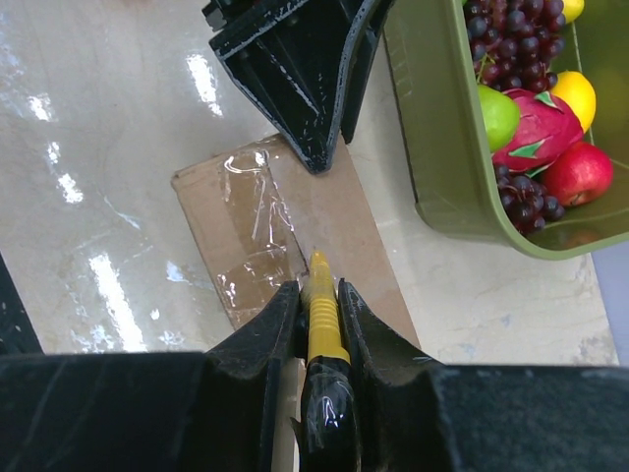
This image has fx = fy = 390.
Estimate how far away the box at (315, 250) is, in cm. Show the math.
True span ≈ 10.1 cm
Endpoints: (216, 288), (376, 228)
Span in pixels = √((376 − 216)² + (288 − 228)²) = 171 px
Depth = focal length × true span ÷ span in pixels = 390 × 10.1 ÷ 171 = 23.0 cm
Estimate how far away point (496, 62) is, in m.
0.46
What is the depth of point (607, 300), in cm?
58.4
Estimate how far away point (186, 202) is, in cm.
20.8
